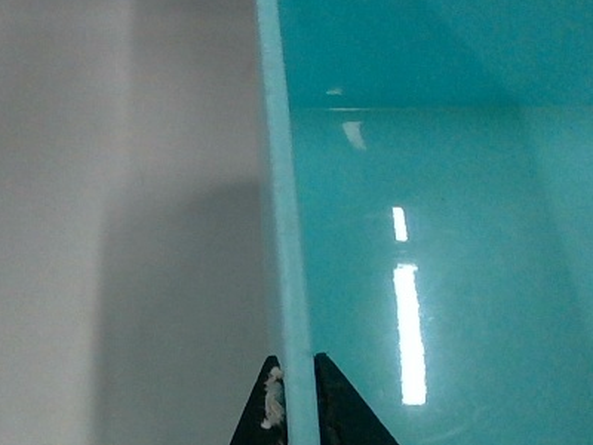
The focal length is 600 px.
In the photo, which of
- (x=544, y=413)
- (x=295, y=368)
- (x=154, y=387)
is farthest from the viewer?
(x=154, y=387)

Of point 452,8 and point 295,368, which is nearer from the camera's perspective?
point 295,368

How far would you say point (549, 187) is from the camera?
214 millimetres

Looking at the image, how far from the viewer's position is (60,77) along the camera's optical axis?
291 mm

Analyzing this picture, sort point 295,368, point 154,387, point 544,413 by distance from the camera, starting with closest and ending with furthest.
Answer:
point 295,368
point 544,413
point 154,387

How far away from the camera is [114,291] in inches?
9.39

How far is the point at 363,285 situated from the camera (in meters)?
0.190

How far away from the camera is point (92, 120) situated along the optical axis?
280mm

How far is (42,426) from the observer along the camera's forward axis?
8.17 inches

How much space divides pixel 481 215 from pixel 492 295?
2.8cm

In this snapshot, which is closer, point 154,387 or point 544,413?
point 544,413

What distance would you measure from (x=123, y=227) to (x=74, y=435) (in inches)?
3.49

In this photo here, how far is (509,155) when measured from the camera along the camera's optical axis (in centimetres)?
21.9

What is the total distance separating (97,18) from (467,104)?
0.203m

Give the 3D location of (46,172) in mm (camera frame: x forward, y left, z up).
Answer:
(263, 113, 23)

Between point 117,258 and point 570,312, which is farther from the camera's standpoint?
point 117,258

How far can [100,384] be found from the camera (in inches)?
8.56

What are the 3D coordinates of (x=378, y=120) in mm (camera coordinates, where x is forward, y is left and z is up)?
(218, -29, 36)

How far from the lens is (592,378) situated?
0.186 metres

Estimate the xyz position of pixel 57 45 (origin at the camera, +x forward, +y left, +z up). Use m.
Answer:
(0.302, 0.124, 0.092)

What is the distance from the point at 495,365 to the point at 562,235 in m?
0.053

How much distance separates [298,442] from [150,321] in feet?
0.562

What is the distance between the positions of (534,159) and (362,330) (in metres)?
0.091
